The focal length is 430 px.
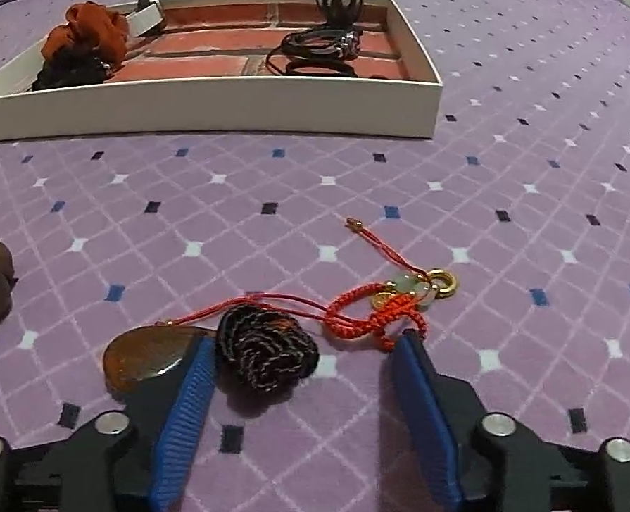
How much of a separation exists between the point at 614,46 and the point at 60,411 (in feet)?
2.192

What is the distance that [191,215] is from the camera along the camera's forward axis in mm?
182

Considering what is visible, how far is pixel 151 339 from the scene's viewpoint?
0.414 ft

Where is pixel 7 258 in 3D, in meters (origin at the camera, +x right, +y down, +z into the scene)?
(-0.126, 0.003, 0.146)

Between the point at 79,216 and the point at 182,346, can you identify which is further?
the point at 79,216

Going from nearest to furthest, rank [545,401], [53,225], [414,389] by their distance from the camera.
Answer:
[414,389] < [545,401] < [53,225]

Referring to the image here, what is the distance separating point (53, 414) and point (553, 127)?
31.2cm

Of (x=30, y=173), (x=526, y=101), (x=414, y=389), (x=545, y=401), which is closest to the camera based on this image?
(x=414, y=389)

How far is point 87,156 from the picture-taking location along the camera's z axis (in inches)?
8.73

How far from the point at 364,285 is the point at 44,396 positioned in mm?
116

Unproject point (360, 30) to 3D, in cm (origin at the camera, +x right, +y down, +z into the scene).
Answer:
(4.6, -21.6, 37.8)

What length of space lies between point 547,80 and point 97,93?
0.347 metres

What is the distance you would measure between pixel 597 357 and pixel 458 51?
31.7 centimetres

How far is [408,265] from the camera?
161 mm

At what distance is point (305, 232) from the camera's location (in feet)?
0.576

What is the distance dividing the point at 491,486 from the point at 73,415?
0.383 feet

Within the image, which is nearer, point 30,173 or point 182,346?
point 182,346

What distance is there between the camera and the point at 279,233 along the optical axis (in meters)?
0.175

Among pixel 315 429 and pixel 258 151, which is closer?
pixel 315 429

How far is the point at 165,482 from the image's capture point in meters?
0.068

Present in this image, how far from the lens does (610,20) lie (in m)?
0.564

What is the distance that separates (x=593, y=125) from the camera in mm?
261

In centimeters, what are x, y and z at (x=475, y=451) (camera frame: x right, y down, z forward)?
(3.1, 3.7, 7.3)
